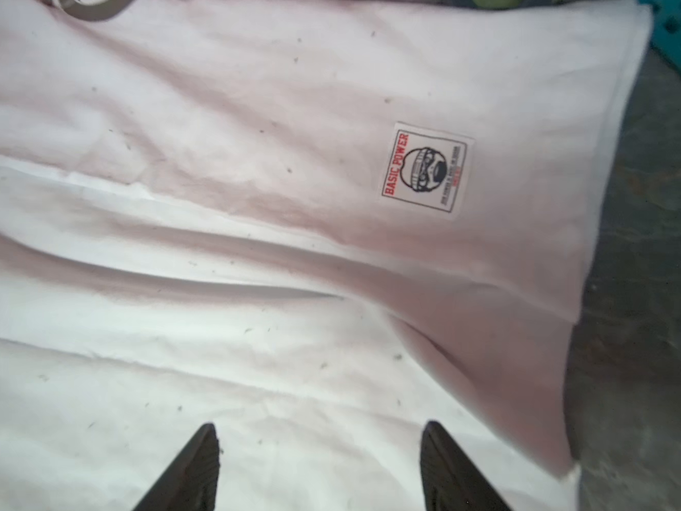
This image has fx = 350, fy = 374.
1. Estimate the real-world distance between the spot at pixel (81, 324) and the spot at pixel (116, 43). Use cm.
Roughly 17.7 centimetres in a straight line.
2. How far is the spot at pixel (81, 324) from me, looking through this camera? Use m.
The depth is 0.202 metres.
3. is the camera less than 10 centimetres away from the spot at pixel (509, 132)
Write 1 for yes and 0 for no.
0
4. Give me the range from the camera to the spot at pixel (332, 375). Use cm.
Somewhere near 17.7 centimetres.
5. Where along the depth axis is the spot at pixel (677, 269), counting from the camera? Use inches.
Depth: 6.4 inches.
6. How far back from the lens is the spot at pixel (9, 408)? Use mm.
Depth: 204 millimetres.
